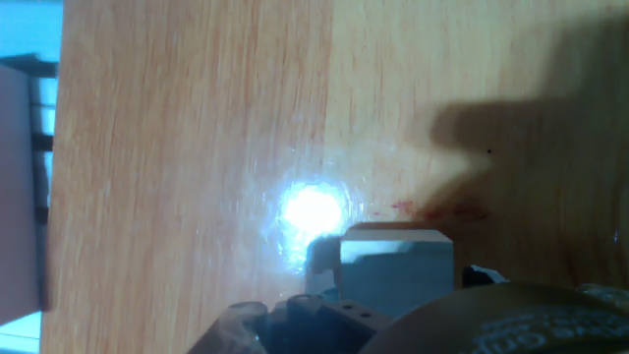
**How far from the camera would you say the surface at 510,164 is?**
9.5 inches

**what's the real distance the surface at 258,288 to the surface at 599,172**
7.7 inches

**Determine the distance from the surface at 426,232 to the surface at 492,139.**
2.8 inches

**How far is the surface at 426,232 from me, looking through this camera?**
8.4 inches

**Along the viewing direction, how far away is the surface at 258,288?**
10.1 inches

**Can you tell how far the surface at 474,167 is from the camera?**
9.6 inches

